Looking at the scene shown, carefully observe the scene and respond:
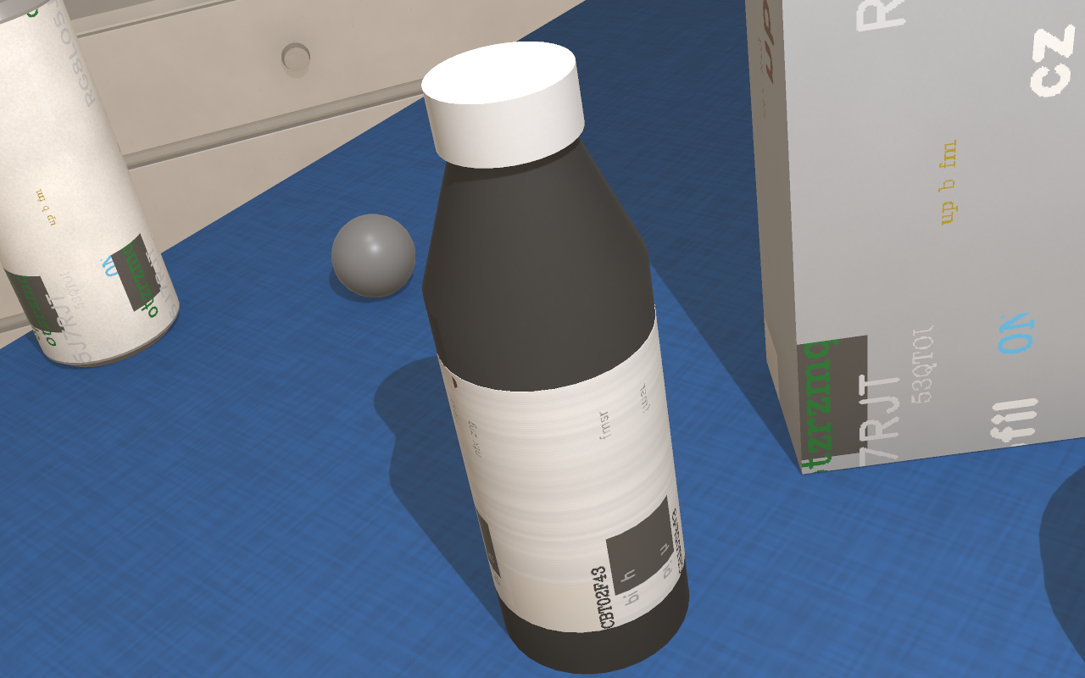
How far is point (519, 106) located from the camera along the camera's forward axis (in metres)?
0.217

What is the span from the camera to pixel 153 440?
1.307 ft

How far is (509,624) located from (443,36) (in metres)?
0.991

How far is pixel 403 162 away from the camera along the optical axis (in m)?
0.551

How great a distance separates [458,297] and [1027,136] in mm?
142

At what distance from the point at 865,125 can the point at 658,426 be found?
0.086m

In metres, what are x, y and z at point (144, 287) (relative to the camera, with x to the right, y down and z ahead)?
(-0.146, -0.019, 0.436)

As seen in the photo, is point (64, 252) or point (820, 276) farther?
point (64, 252)

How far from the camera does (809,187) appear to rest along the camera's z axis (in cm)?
28.4

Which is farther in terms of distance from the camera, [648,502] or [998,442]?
[998,442]

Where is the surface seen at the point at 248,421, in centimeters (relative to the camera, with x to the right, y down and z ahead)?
(-9.8, 2.8, 39.9)

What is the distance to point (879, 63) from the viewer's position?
10.53 inches

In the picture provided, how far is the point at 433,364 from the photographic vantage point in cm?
41.0

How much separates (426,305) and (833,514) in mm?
137

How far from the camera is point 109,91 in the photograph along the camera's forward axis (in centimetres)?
114.3

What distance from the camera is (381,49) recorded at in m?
1.197

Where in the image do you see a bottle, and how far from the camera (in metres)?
[552, 364], 0.237 metres

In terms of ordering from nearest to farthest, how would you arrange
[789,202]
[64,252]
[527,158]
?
[527,158]
[789,202]
[64,252]
